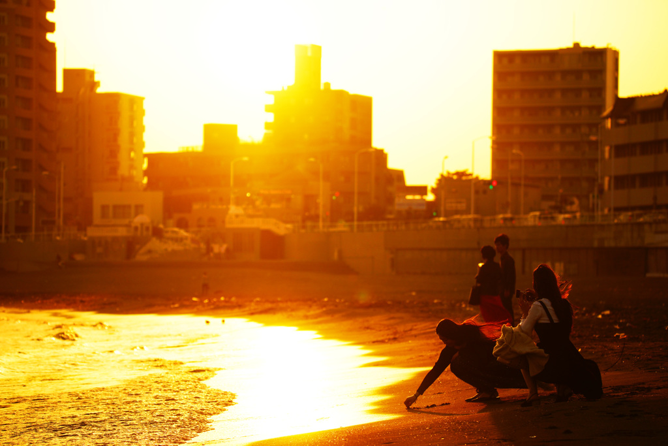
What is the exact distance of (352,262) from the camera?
204 feet

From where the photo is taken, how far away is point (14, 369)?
502 inches

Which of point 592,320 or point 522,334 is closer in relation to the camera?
point 522,334

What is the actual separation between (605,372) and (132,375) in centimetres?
749

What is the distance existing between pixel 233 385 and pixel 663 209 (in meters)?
54.7

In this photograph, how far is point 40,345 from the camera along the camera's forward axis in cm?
1634

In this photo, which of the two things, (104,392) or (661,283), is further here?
(661,283)

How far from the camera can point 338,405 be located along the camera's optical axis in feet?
28.8

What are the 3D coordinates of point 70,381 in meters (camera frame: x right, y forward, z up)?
(-4.26, 11.41, -2.56)

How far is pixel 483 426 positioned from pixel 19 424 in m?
5.30

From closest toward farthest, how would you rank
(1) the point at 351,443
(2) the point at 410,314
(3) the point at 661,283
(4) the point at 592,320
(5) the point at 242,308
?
(1) the point at 351,443 → (4) the point at 592,320 → (2) the point at 410,314 → (5) the point at 242,308 → (3) the point at 661,283

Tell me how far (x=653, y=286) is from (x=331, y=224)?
130 feet

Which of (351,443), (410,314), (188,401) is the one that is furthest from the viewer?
(410,314)

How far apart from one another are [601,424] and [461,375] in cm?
207

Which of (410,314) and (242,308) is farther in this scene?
(242,308)

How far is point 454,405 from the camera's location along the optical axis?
795 centimetres

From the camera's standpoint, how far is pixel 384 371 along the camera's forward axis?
11312 mm

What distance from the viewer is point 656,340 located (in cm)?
1259

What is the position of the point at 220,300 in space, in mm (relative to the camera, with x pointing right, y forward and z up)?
(-5282, 32938, -3593)

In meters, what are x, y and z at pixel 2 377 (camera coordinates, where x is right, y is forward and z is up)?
(-5.54, 11.80, -2.59)

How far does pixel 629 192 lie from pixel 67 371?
56.1 m

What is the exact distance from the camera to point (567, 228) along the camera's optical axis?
4775cm

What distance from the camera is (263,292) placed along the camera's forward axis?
38594mm
